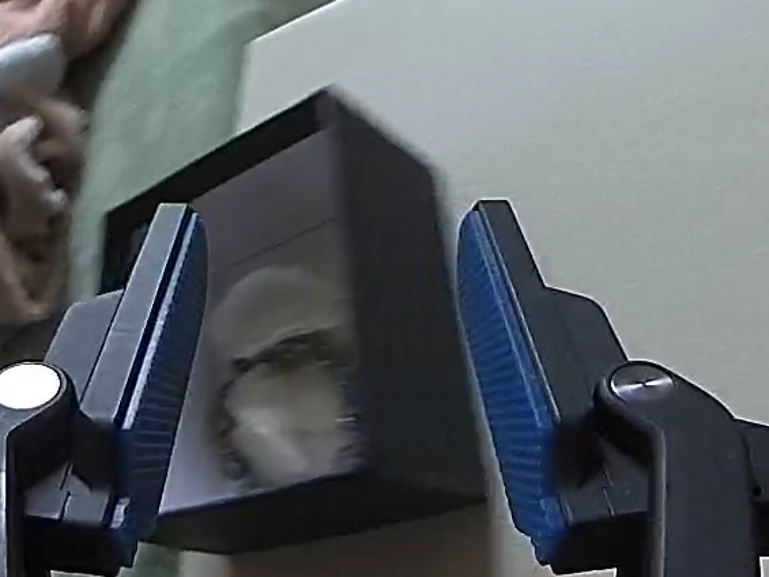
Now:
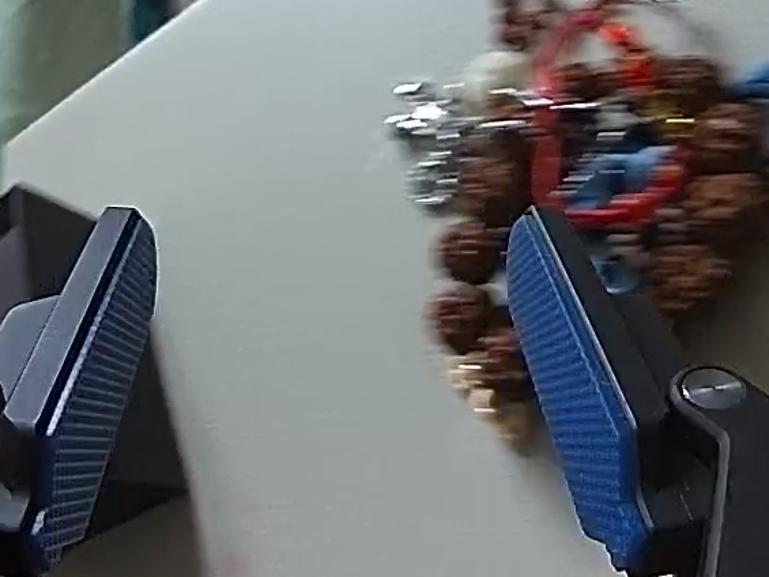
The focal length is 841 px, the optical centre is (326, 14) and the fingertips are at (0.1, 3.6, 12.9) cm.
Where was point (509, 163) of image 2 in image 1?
out of view
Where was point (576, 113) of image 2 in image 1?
out of view
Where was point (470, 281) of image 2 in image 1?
out of view
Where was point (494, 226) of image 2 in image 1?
out of view
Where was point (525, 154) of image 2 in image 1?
out of view
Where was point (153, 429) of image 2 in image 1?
[445, 426]
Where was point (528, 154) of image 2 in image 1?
out of view
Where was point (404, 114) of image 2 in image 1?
out of view
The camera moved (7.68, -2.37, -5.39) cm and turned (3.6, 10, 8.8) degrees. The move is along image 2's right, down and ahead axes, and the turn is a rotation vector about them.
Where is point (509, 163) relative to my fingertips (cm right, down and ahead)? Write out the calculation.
Match in image 1: out of view, so can't triangulate
Depth by eye ≈ 20.9 cm
Right of the camera ≈ 4.7 cm
Down from the camera ≈ 3.8 cm
From the fingertips = (right, down, depth) - fingertips = (4.7, 3.8, 20.9) - (0.1, 3.6, 12.9) = (4.6, 0.2, 8.0) cm
Between the fingers? no
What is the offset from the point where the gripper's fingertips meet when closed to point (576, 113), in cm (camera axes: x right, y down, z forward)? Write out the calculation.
Match in image 1: out of view, so can't triangulate
Depth by eye ≈ 20.3 cm
Right of the camera ≈ 6.3 cm
Down from the camera ≈ 2.5 cm
From the fingertips = (right, down, depth) - fingertips = (6.3, 2.5, 20.3) - (0.1, 3.6, 12.9) = (6.2, -1.1, 7.4) cm
Between the fingers? no
